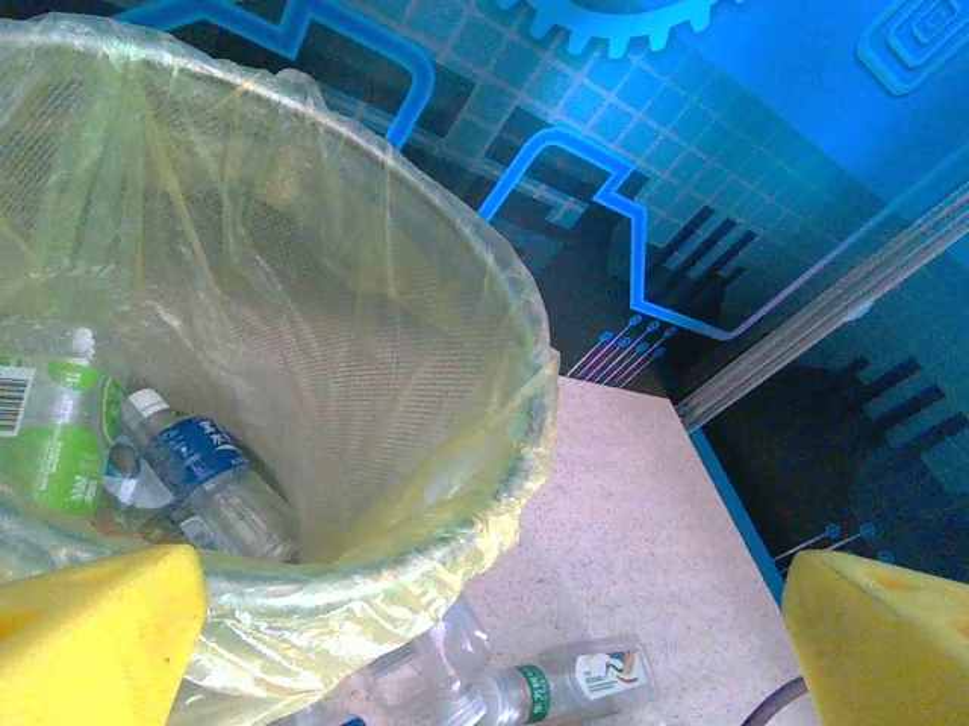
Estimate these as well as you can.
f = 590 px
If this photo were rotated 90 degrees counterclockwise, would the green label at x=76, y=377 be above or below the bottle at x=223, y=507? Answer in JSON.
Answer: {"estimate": "below"}
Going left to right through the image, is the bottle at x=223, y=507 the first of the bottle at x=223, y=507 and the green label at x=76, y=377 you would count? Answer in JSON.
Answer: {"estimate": "no"}
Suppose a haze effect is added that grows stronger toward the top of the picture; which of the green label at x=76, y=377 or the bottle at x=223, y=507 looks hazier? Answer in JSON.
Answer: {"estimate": "the green label"}
